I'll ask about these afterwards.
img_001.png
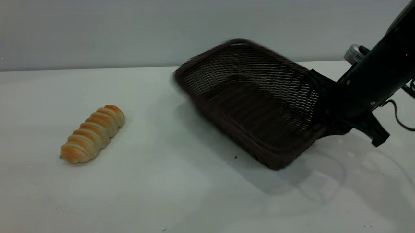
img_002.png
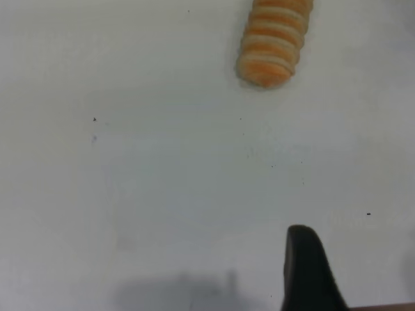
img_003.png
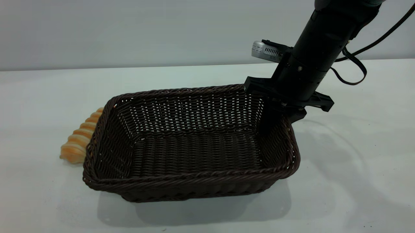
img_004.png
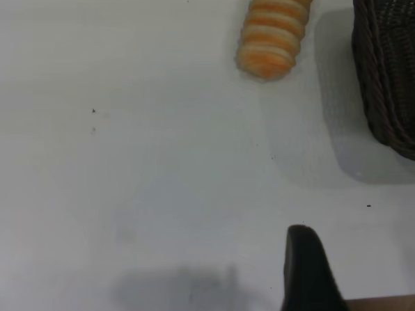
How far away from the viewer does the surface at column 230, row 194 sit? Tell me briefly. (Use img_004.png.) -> About 0.430 metres from the camera.
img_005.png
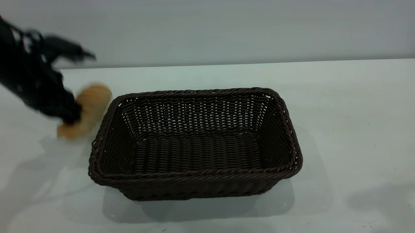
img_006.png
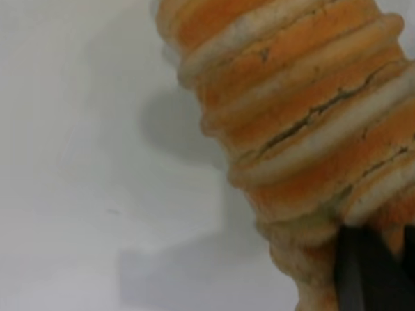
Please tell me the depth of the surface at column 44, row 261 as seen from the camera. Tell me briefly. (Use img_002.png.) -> 0.413 metres.
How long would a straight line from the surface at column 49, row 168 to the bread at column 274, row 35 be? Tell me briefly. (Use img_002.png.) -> It comes to 0.267 metres.
